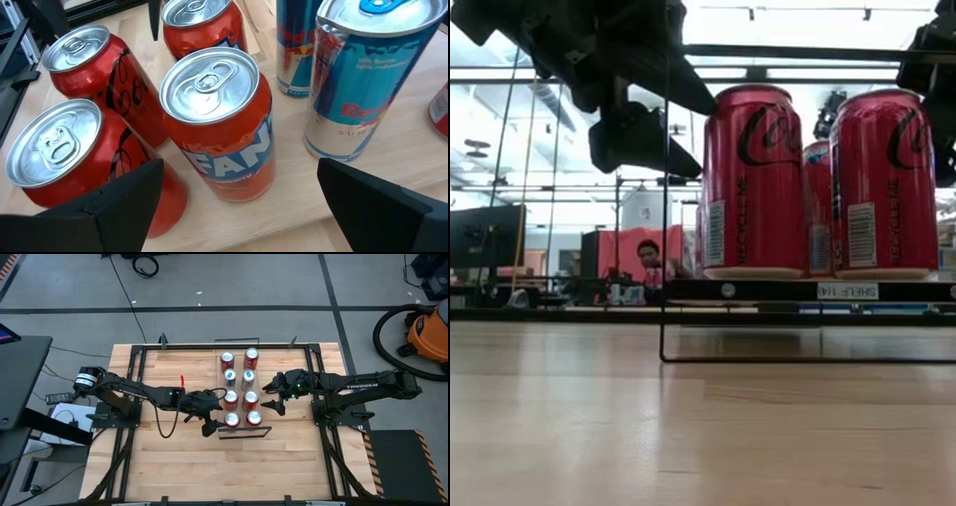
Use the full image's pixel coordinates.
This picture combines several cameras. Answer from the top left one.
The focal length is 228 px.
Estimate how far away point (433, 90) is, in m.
0.224
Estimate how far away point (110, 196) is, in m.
0.069
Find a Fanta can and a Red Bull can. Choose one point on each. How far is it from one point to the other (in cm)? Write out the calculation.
Fanta can: at (218, 119), depth ≈ 11.1 cm
Red Bull can: at (367, 77), depth ≈ 11.6 cm
Gap in the image plane ≈ 8.0 cm
Depth gap = 11.6 - 11.1 = 0.5 cm
Total distance = sqrt(gap in the image plane^2 + depth gap^2) = sqrt(8.0^2 + 0.5^2) = 8.0 cm
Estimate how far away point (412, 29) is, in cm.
9.5
